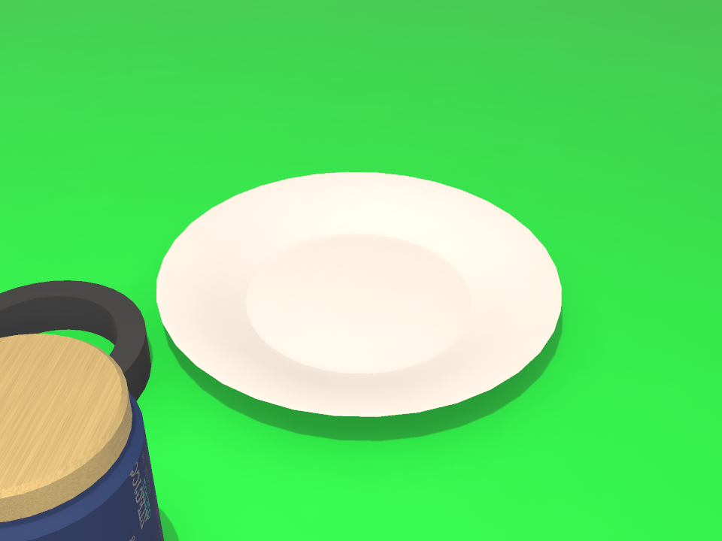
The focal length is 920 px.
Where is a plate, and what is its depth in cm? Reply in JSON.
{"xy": [359, 294], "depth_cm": 54.4}
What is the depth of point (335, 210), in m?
0.605
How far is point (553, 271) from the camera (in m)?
0.536
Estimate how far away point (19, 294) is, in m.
0.505
